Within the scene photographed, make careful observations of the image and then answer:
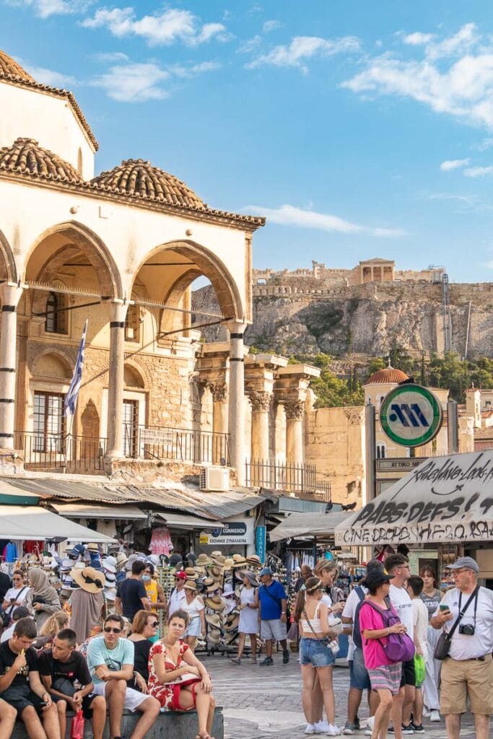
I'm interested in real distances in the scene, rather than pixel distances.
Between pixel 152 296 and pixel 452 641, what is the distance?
20322mm

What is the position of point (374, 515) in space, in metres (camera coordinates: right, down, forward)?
(1.25, 1.42, 12.09)

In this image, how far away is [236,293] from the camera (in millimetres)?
26125

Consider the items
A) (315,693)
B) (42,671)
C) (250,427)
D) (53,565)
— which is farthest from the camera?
(250,427)

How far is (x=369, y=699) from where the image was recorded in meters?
9.44

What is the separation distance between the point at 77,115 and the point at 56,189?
17.4 feet

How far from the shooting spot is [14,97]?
26500mm

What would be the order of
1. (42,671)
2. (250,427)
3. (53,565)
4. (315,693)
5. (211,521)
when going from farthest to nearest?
(250,427)
(211,521)
(53,565)
(315,693)
(42,671)

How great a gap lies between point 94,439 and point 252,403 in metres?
7.43

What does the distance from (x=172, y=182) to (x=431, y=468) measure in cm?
1511

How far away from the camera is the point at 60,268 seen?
26.1m

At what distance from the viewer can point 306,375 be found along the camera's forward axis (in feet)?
108

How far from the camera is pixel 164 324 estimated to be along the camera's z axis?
28.2 m

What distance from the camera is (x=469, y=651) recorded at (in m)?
8.18

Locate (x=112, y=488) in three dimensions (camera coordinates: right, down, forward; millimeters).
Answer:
(-2451, 2193, 22781)

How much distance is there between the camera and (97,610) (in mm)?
13078

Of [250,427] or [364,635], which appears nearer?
[364,635]

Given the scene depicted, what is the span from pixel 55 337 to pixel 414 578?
55.8 ft

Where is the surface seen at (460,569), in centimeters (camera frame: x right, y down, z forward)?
(143, 134, 830)

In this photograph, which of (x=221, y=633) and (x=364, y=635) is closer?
(x=364, y=635)

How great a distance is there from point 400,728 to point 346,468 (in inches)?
1076

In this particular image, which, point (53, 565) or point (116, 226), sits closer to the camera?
point (53, 565)

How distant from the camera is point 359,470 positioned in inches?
1432
